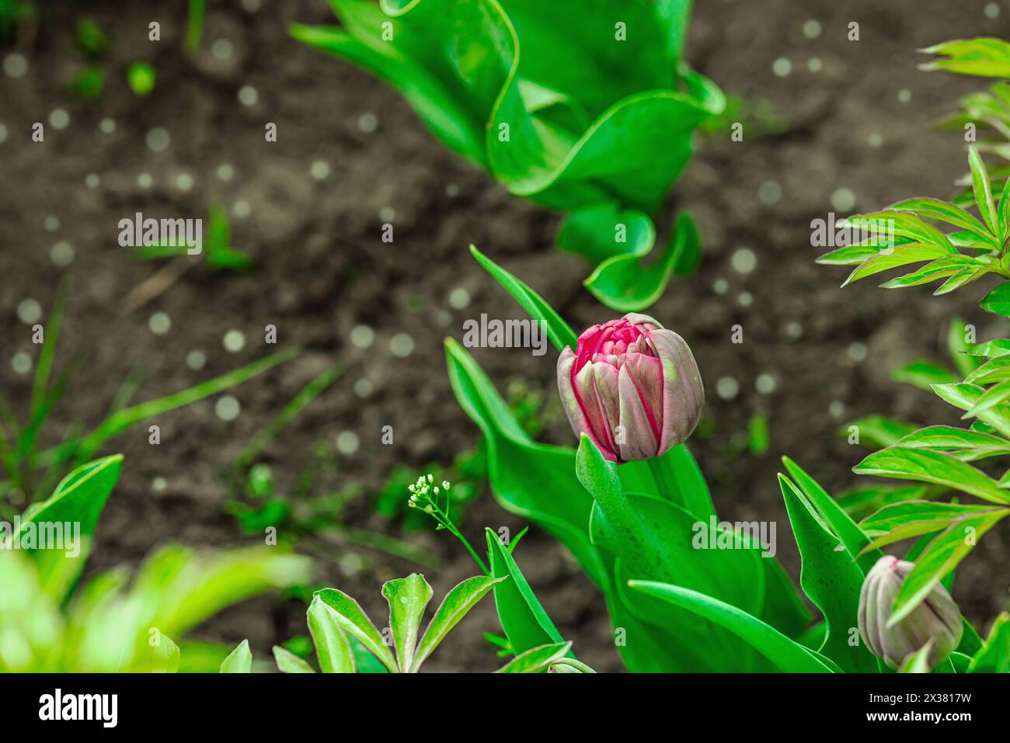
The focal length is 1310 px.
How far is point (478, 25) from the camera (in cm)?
49.3
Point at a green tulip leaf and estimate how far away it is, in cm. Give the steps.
Location: (740, 627)
Edges: (630, 581), (834, 671)
Apparent size = sqrt((834 - 630)^2 + (671 - 581)^2) = 223 px
True size ≈ 6.4 cm
Depth = focal length * true size / apparent size = 1310 * 6.4 / 223 = 37.6 cm
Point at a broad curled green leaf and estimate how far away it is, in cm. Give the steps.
Location: (829, 578)
Edges: (785, 477), (858, 672)
Apparent size = sqrt((858 - 785)^2 + (672 - 477)^2) = 208 px
True size ≈ 6.3 cm
Depth = focal length * true size / apparent size = 1310 * 6.3 / 208 = 39.7 cm
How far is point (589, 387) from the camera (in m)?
0.391
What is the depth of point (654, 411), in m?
0.398
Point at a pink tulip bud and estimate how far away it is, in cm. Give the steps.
Location: (632, 387)
Edges: (579, 339), (686, 438)
Apparent size = sqrt((686 - 579)^2 + (438 - 339)^2) = 146 px
True size ≈ 4.4 cm
Depth = focal length * true size / apparent size = 1310 * 4.4 / 146 = 39.5 cm
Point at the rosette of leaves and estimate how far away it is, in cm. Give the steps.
Location: (630, 532)
Edges: (445, 341), (767, 668)
Apparent size = sqrt((767 - 445)^2 + (668 - 341)^2) = 459 px
True size ≈ 15.5 cm
Depth = focal length * true size / apparent size = 1310 * 15.5 / 459 = 44.2 cm
